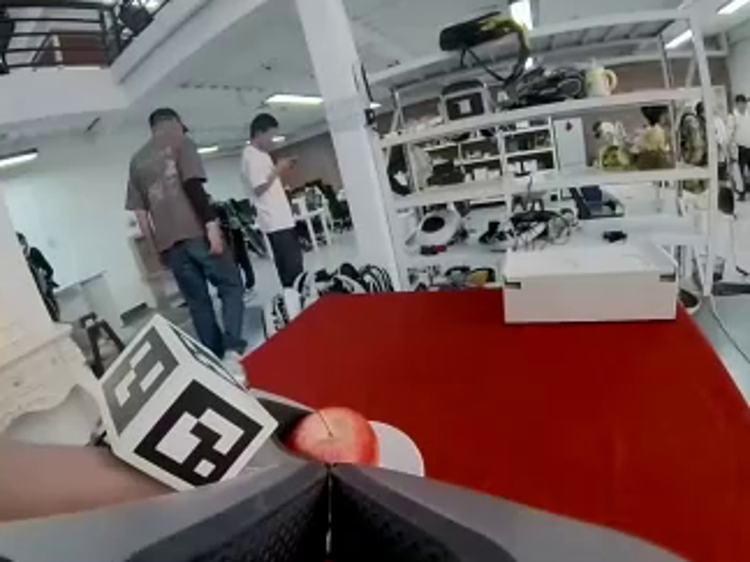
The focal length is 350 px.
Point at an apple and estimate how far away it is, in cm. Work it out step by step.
Pixel: (329, 435)
Edge pixels: (290, 435), (376, 435)
Span in pixels = 376 - 290 = 86 px
Physical span ≈ 7.5 cm
Depth = focal length · physical span / span in pixels = 350 · 7.5 / 86 = 30.5 cm
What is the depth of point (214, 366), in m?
0.20
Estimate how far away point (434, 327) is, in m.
0.56
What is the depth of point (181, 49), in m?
2.43
